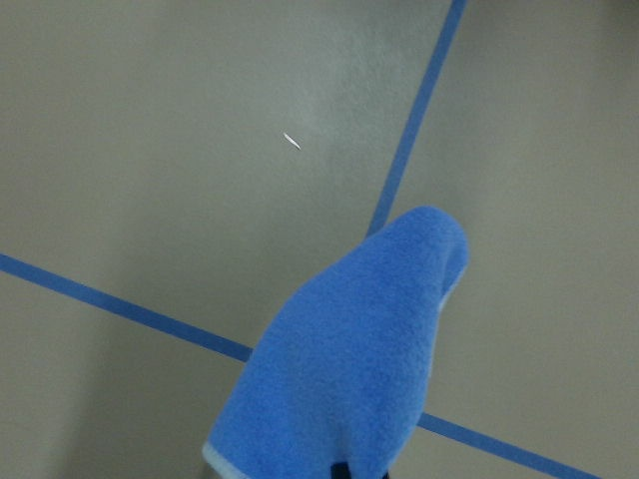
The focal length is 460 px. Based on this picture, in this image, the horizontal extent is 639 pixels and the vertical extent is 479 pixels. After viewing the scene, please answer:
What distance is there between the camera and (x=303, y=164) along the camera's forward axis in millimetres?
323

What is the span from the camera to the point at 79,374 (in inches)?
11.59

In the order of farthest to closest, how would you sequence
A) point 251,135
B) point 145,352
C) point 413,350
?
point 251,135 → point 145,352 → point 413,350

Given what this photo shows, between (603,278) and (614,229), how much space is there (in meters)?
0.038

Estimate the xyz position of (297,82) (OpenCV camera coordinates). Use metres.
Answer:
(-0.017, -0.111, 0.329)

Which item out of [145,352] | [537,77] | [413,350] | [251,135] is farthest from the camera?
[537,77]

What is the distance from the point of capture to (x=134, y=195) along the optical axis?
12.20 inches

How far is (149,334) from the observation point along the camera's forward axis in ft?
0.987

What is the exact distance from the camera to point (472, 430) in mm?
313

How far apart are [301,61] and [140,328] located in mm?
215

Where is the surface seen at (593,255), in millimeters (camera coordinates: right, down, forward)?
(198, 13, 335)

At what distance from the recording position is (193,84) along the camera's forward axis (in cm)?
32.2

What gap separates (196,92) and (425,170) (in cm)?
17.1

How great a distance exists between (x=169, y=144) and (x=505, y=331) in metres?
0.267

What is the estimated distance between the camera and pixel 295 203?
31.9 centimetres

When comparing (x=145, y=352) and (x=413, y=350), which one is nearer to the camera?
(x=413, y=350)

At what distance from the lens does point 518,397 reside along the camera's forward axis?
0.319 meters

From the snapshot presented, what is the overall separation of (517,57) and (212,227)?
258 millimetres

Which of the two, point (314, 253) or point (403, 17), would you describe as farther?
point (403, 17)

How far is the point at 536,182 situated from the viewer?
337 millimetres

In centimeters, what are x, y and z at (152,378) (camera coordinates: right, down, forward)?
(-10.9, 9.1, 29.8)

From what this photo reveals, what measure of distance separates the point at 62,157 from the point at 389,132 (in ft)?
0.737

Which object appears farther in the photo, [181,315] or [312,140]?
[312,140]
